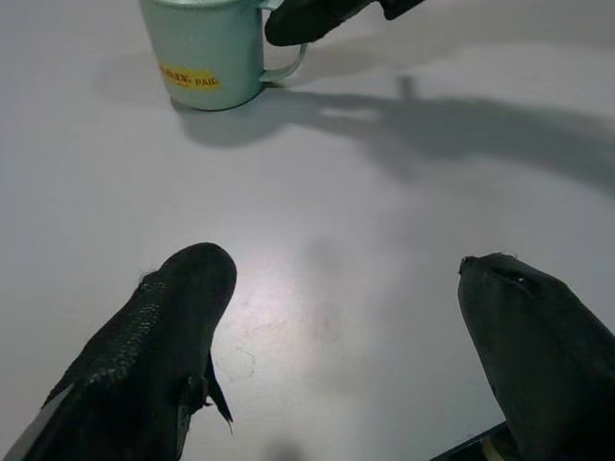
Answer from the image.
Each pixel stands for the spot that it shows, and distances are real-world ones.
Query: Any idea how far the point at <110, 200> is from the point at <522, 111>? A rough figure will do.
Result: 282 millimeters.
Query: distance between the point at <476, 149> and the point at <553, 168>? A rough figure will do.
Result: 48 millimeters.
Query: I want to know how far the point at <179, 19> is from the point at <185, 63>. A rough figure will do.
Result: 30 millimeters.
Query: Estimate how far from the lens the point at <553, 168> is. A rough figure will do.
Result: 250 millimeters.
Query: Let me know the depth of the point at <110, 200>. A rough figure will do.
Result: 237 millimeters.
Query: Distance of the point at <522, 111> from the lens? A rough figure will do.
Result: 279 millimeters.
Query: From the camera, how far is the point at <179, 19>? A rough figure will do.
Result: 220 millimeters.
